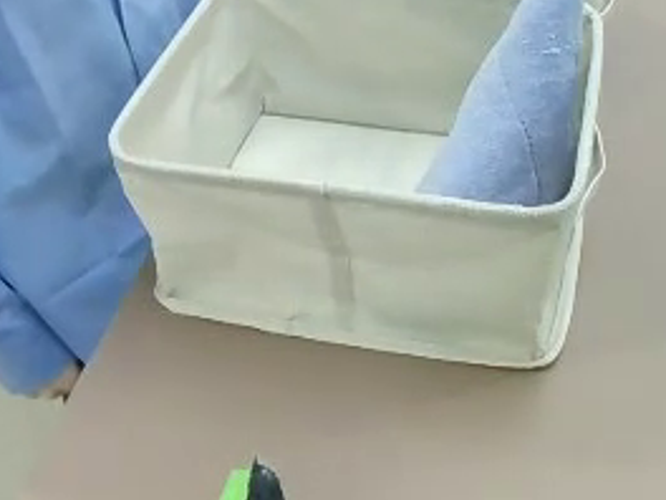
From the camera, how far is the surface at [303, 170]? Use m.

The depth is 0.703 m.

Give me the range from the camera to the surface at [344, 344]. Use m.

The depth is 0.593 m.

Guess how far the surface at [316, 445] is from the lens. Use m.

That's 0.544 m.

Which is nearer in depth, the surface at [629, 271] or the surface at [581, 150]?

Looks like the surface at [581, 150].

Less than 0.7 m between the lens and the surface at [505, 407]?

yes

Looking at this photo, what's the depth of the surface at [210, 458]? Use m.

It's about 0.545 m away.

